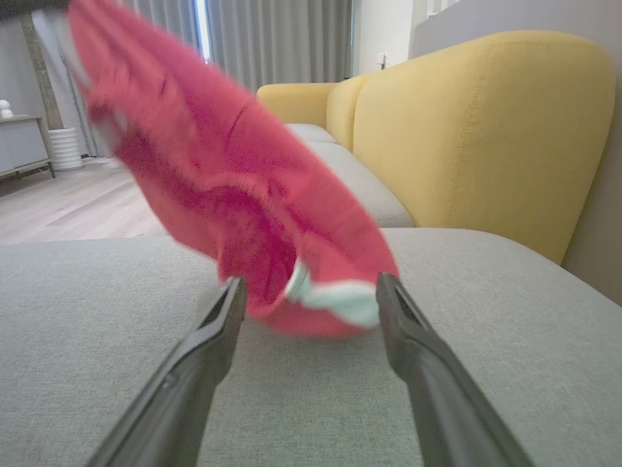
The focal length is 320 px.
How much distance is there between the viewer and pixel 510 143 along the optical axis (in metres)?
0.589

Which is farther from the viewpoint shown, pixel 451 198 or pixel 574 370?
pixel 451 198

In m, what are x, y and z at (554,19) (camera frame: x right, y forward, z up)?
(0.573, 0.766, 0.504)

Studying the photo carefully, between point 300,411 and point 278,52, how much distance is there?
373.5cm

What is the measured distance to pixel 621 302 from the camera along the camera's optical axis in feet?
1.904

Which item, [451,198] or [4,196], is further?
[4,196]

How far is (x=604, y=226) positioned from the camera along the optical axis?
2.052 ft

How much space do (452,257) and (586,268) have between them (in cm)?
46.5

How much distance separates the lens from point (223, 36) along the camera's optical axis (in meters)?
3.297

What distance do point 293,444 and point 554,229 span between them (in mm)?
710

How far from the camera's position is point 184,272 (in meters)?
0.360

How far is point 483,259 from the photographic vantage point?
1.349 feet

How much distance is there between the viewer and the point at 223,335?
8.0cm

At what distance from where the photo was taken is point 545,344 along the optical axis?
265 mm

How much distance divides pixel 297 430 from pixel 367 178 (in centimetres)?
82.2

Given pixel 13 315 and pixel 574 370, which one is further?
pixel 13 315

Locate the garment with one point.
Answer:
[229, 175]

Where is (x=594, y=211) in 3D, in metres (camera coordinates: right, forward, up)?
(0.577, 0.646, 0.045)
